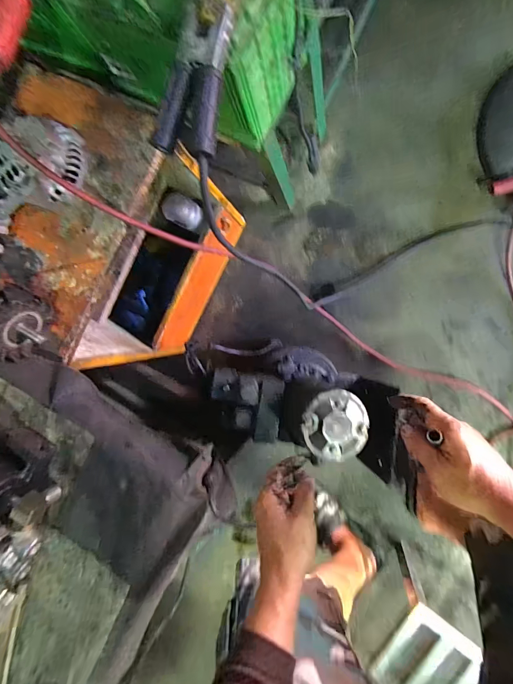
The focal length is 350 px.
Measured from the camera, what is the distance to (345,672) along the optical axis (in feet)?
1.554

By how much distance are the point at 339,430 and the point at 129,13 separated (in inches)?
24.00

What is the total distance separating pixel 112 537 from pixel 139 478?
3.57 inches

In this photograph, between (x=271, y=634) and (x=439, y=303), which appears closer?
(x=271, y=634)

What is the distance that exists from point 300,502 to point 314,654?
226 mm

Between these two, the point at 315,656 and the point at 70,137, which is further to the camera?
the point at 70,137

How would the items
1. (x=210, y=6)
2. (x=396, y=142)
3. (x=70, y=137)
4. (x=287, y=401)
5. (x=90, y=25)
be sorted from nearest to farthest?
1. (x=210, y=6)
2. (x=90, y=25)
3. (x=70, y=137)
4. (x=287, y=401)
5. (x=396, y=142)

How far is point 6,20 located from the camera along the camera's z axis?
38.7 centimetres

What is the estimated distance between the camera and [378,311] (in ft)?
2.963

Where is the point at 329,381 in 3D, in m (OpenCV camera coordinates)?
(0.154, 0.078, 0.727)

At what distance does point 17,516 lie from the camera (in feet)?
1.372

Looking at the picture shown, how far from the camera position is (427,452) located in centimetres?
37.4

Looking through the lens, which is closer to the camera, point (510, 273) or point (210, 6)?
point (210, 6)

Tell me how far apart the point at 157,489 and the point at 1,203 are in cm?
46.2

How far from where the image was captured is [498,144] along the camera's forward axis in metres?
0.785

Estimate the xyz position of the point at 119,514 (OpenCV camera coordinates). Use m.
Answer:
(-0.177, 0.223, 0.483)

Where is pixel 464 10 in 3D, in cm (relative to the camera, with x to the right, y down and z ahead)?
(52.0, -82.8, 80.2)

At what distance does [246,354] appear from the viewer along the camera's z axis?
83.9cm

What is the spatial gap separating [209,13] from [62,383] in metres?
0.494

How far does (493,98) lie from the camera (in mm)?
798

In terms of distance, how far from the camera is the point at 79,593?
497 millimetres

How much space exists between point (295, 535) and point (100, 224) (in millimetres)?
518

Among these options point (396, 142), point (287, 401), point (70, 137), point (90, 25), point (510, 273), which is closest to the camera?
point (90, 25)
